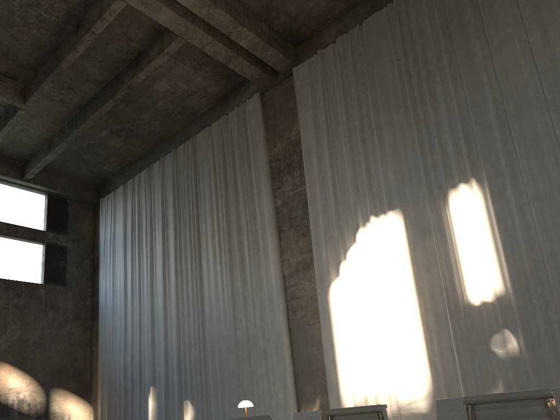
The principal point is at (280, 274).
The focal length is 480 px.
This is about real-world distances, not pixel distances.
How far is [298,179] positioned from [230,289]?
3.00 m

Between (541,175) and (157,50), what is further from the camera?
(157,50)

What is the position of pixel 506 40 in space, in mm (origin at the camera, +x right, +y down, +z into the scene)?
(3725, -3859, 7916)

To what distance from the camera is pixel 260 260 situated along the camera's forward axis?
1105cm

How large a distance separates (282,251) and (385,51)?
4562 mm

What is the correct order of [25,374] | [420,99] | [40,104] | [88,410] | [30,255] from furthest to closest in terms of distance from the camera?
[30,255], [88,410], [25,374], [40,104], [420,99]

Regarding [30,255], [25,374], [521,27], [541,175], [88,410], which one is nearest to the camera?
[541,175]

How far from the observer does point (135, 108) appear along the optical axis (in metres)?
13.1

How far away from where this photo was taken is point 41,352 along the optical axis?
14.5 m

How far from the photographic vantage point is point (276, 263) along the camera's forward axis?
417 inches

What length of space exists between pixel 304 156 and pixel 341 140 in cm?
96

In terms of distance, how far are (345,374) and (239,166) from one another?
585 cm

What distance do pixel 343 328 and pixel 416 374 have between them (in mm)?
1706

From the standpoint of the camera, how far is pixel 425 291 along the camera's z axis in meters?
8.20

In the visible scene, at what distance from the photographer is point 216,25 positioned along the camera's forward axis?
390 inches

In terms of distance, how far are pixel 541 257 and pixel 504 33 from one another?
3836 millimetres

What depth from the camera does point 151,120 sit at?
13.7 meters

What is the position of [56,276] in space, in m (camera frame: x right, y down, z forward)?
(-7.19, 0.06, 15.47)

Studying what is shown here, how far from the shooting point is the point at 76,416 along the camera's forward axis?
14.8m

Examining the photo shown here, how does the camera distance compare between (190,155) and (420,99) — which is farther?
(190,155)

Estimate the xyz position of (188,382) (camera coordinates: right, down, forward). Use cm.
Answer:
(-226, 267, 1193)

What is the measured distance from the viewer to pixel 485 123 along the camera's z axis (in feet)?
26.1

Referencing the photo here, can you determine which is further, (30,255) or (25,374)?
(30,255)
